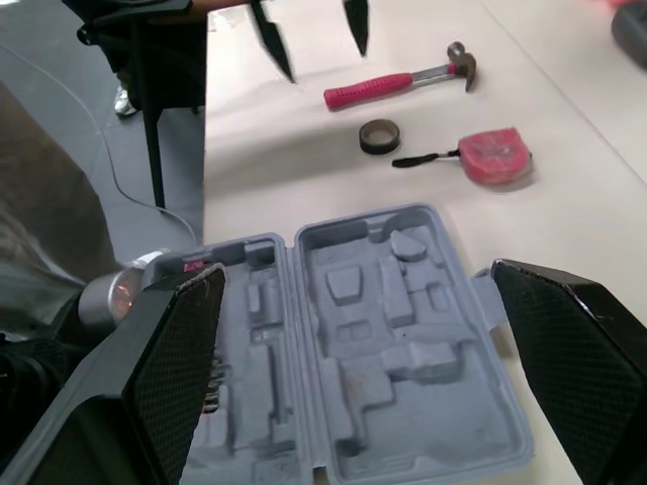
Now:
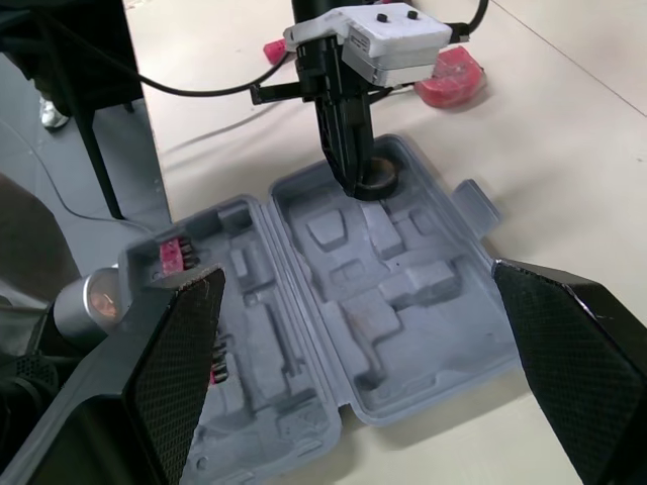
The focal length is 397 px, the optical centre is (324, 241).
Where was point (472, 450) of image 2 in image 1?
out of view
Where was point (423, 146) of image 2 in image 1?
[455, 219]
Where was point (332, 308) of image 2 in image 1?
[330, 365]
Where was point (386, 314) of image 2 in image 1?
[382, 384]
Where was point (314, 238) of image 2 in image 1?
[330, 290]
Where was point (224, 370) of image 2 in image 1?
[216, 401]
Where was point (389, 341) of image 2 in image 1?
[379, 411]
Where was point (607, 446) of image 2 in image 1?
on the gripper
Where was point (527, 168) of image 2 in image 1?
[555, 264]
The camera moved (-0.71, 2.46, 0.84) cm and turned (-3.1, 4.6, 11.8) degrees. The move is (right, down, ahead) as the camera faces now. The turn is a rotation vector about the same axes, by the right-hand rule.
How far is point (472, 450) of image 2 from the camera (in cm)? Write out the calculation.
Same point in image 1: out of view, so can't triangulate
Depth ≈ 21.9 cm
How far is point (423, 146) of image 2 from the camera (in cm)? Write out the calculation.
Same point in image 1: (455, 219)
Lens distortion: small
Corrected for the turn = (455, 219) rotated by (3.1, -4.6, -11.8) degrees = (412, 176)
Shift in y = 176 − 146 = 30 px
Pixels from centre = 176 − 241 = -65 px
Depth = (focal length × move down − pixels from centre × move ahead) / shift = (397 × 2.46 − (-65) × 0.84) / 30 = (976.62 − (-54.6)) / 30 = 1031.22 / 30 = 34.4 cm
